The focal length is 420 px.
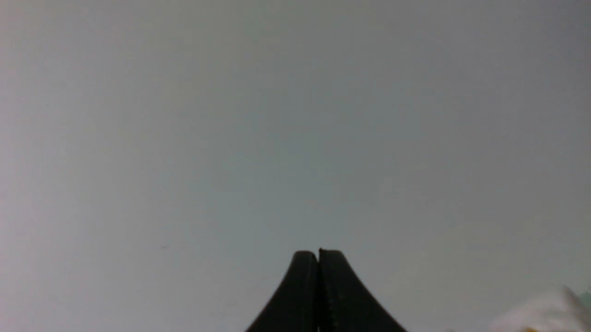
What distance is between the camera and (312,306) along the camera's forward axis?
0.293 ft

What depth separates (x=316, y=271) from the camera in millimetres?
102

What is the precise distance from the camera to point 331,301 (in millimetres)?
88
